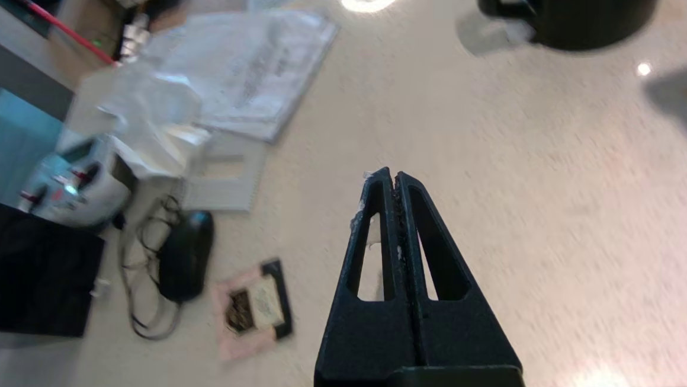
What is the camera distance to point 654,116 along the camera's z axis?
36.0 cm

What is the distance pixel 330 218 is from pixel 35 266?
39.6 centimetres

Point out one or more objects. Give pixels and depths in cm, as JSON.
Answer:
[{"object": "kettle", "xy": [594, 10], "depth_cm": 36.4}]

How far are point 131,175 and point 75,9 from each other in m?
2.42

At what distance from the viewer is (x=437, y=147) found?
43.6cm

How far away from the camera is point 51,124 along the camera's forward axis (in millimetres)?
2568

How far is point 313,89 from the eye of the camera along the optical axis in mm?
550

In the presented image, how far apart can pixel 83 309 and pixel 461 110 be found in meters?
0.57

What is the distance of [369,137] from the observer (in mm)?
478

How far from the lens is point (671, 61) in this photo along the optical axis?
0.38 metres

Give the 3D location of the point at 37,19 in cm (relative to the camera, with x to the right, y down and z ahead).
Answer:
(-164.1, -93.3, 212.4)

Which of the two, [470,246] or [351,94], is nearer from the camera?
[470,246]

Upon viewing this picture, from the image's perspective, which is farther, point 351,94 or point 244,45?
point 244,45

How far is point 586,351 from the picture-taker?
309 millimetres

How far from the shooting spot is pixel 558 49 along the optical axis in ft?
1.41

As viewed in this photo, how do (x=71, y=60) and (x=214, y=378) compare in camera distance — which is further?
(x=71, y=60)

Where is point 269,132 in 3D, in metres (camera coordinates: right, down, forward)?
(-0.102, -0.084, 0.534)
